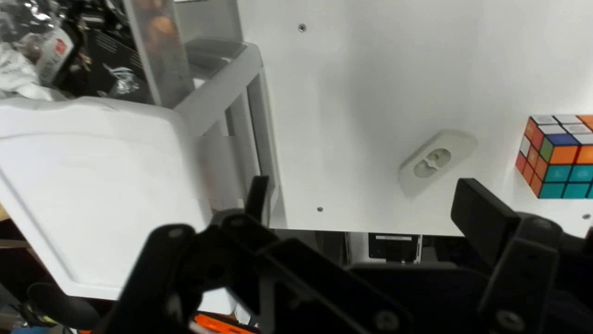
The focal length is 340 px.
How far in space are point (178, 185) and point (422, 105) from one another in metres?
0.245

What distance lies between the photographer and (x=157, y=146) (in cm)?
21.0

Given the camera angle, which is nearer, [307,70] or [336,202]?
[307,70]

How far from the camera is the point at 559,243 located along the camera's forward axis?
0.107m

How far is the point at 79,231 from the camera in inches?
11.06

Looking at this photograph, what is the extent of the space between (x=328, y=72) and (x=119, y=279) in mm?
277

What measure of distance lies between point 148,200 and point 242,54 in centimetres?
15.4

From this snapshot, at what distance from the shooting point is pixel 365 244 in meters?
0.480

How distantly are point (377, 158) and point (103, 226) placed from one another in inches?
10.83

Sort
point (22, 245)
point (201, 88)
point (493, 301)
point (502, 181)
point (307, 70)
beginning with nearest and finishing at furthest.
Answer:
1. point (493, 301)
2. point (201, 88)
3. point (307, 70)
4. point (502, 181)
5. point (22, 245)

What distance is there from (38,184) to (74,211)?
0.031 metres

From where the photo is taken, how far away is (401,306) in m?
0.072

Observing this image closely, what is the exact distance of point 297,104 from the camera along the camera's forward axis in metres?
0.365

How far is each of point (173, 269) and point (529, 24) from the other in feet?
1.100

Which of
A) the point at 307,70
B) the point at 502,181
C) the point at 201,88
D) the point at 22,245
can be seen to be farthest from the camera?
the point at 22,245

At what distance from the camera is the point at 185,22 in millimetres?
335

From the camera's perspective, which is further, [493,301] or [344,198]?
[344,198]

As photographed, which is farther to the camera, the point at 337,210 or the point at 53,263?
the point at 337,210

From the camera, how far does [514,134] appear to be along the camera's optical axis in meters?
0.339

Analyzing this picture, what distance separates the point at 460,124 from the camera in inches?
13.52

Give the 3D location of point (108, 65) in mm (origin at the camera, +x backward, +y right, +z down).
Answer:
(-235, -131, -71)

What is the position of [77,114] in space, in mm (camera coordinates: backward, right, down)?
(-208, -135, -33)

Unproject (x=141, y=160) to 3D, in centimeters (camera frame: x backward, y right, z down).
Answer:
(-22.1, -10.2, -0.6)
